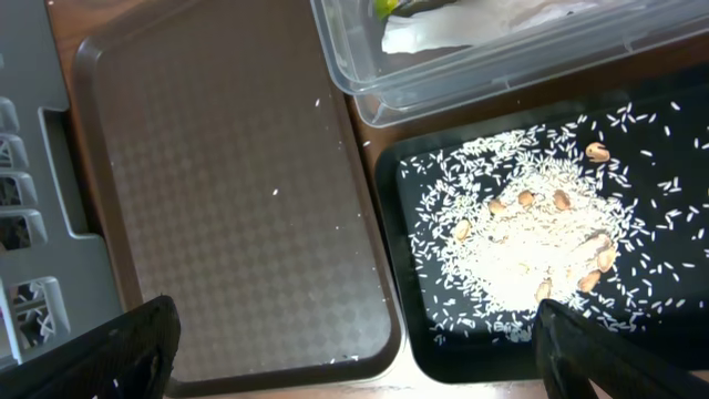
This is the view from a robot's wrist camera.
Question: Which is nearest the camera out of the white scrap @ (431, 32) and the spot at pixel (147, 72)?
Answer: white scrap @ (431, 32)

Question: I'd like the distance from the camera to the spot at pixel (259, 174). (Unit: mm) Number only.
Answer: 348

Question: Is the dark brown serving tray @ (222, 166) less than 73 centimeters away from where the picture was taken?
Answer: Yes

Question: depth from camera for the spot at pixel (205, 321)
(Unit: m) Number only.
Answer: 0.373

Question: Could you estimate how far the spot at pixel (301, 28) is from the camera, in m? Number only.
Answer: 0.329

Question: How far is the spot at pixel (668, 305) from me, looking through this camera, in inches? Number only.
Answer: 10.0

